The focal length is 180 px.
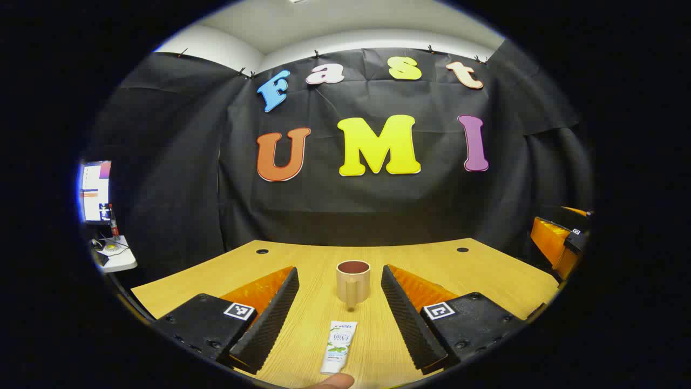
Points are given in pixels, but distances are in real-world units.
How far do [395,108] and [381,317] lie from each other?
0.826 meters

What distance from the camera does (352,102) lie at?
68.1 centimetres

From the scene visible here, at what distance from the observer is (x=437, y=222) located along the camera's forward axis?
62.8 cm

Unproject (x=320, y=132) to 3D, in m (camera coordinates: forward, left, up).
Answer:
(0.712, 0.104, 0.335)

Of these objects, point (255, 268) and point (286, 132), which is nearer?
point (255, 268)

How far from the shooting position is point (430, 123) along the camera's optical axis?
614 mm

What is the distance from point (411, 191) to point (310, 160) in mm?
438

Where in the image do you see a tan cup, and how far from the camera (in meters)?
[353, 281], 0.278 meters

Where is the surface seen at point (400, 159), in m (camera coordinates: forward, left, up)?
(0.633, -0.221, 0.172)

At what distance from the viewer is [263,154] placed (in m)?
0.747

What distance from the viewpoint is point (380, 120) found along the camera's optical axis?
0.655 metres

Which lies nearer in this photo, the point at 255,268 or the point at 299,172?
the point at 255,268

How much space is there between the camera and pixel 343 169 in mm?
681

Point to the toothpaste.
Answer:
[339,347]

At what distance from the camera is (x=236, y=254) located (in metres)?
0.521

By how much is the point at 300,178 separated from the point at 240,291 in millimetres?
665

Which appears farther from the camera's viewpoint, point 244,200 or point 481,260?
point 244,200

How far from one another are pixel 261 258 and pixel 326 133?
626 millimetres

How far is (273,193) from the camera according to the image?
0.728 meters

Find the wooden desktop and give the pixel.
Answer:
(485, 269)
